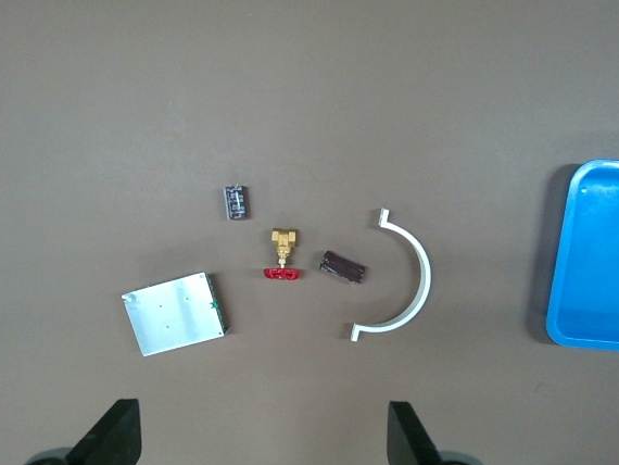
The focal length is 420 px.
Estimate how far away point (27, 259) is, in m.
0.651
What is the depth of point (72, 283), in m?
0.654
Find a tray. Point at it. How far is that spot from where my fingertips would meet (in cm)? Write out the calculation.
Where the fingertips would meet: pixel (263, 424), depth ≈ 16.4 cm
Tray: pixel (592, 298), depth ≈ 61.3 cm
Forward = object depth - fingertip depth = 61.3 - 16.4 = 44.9 cm
Right of the fingertips ≈ 45.4 cm
Down from the fingertips ≈ -1.4 cm
Straight-line distance = √(forward² + right² + down²) = √(44.9² + 45.4² + (-1.4)²) = 63.9 cm
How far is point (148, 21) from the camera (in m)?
0.591
